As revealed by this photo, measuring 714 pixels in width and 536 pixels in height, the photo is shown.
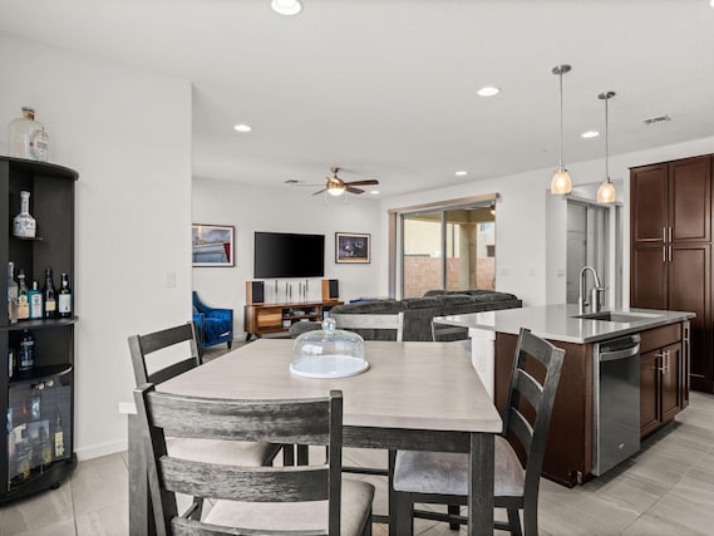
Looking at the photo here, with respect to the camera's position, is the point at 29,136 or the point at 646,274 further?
the point at 646,274

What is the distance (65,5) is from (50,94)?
0.59 meters

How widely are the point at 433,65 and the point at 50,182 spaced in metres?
2.41

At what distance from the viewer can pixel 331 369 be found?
1.44 metres

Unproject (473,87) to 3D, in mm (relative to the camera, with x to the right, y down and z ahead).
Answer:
(851, -1315, 3082)

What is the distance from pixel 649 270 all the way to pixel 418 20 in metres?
3.80

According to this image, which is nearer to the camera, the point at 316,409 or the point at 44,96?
the point at 316,409

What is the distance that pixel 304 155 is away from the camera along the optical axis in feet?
16.6

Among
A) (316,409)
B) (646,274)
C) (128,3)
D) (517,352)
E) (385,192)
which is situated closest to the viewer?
(316,409)

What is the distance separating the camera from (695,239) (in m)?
4.09

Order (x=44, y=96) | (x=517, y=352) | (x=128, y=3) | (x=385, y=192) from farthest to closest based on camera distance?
(x=385, y=192), (x=44, y=96), (x=128, y=3), (x=517, y=352)

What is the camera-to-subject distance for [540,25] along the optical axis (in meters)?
2.26

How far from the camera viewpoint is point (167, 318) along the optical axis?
291 cm

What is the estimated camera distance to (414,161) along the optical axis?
5414mm

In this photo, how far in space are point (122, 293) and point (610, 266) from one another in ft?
22.6

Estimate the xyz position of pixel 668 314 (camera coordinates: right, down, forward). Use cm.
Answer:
(232, 35, 313)

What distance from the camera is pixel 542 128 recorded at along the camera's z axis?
13.2 feet

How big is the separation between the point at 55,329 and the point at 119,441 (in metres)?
0.81

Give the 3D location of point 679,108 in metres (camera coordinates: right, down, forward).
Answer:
(2.64, -1.31, 3.44)

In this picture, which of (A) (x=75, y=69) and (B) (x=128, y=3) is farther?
(A) (x=75, y=69)

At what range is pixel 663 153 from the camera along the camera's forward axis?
4582 mm

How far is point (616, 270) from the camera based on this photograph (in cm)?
671

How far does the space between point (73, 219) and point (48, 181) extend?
24cm
